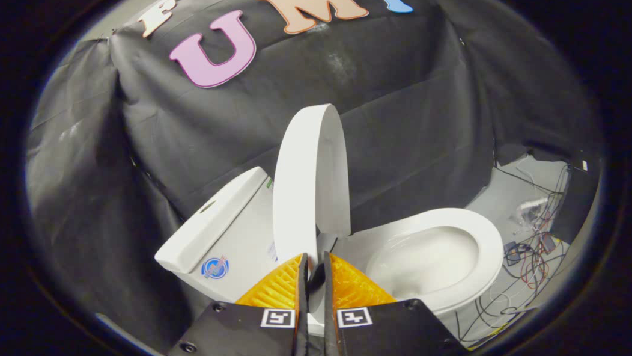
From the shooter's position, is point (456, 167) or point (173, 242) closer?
point (173, 242)

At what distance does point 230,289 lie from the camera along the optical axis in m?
0.236

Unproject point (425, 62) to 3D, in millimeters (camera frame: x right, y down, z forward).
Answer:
(428, -526, 556)

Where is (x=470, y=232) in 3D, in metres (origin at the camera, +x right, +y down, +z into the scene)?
(0.324, 0.130, 0.303)

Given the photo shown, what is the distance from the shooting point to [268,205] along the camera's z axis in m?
0.400

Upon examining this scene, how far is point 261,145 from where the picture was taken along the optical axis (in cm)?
60.9

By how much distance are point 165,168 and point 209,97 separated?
324mm

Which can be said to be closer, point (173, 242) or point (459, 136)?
point (173, 242)

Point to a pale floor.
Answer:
(506,195)

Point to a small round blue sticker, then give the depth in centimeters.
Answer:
(214,267), 23.3 centimeters

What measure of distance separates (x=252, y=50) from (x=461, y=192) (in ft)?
3.617

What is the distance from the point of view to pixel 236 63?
1.602ft

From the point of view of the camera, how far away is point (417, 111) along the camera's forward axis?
0.630m

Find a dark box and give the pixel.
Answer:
(581, 192)

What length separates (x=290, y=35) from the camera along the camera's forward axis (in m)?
0.464

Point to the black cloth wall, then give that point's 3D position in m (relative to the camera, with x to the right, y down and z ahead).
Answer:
[405,105], at (0.322, -0.302, 0.617)

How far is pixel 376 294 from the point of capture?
8.3cm

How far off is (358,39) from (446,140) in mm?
571

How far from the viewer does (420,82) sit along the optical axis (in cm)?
59.0

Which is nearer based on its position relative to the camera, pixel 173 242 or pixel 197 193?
pixel 173 242

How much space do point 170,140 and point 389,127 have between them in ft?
2.544
